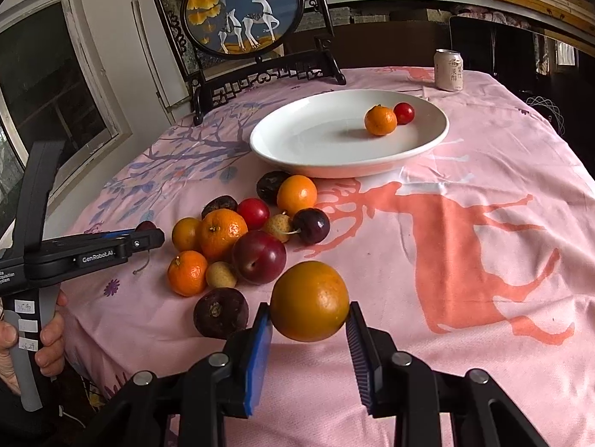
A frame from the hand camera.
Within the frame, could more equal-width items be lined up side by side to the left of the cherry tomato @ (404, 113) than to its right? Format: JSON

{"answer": "yes"}

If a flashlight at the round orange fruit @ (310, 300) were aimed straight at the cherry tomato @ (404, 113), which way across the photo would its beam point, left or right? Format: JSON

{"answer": "right"}

